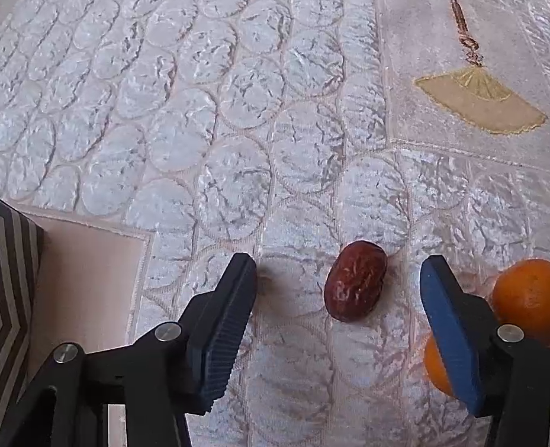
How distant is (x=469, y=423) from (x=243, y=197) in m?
0.12

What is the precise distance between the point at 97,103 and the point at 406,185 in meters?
0.15

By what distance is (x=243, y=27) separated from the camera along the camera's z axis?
6.75 inches

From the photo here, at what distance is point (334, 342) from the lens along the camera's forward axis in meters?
0.12

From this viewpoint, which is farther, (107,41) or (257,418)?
(107,41)

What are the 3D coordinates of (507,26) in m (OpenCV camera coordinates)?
(0.145, -0.124, 0.172)

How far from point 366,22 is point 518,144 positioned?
0.341 ft

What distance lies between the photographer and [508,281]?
0.351ft

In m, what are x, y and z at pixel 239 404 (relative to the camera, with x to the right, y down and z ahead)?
(-0.015, 0.064, 0.118)

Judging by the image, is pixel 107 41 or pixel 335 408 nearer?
pixel 335 408

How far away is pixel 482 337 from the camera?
0.07 metres

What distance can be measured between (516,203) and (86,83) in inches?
8.64

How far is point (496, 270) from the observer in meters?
0.13

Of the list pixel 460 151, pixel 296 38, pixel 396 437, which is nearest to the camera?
pixel 396 437

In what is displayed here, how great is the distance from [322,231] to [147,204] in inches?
2.77

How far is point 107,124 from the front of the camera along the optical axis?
15.5cm

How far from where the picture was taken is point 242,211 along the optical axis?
0.458ft

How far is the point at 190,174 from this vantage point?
5.73 inches

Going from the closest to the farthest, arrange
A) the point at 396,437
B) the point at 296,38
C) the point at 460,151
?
the point at 396,437, the point at 460,151, the point at 296,38

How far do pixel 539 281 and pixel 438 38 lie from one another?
0.467 ft

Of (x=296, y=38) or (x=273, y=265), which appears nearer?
(x=273, y=265)

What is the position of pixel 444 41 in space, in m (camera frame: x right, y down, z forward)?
(0.091, -0.099, 0.167)

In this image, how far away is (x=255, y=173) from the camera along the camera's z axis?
0.474 feet
